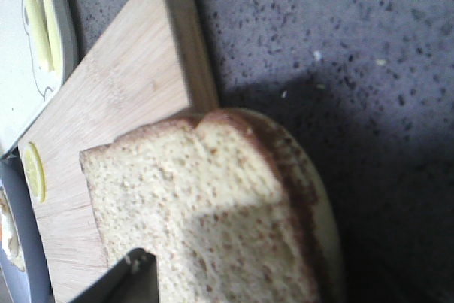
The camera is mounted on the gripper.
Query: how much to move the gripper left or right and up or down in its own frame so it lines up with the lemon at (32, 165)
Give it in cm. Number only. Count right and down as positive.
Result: [-19.6, 4.5]
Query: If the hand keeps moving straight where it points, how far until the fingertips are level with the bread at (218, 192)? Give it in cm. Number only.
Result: 1.3
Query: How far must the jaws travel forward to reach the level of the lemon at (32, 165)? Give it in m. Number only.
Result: 0.228
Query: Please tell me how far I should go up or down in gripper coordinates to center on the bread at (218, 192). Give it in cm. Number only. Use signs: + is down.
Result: -2.2
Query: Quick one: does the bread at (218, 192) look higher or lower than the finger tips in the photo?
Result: higher
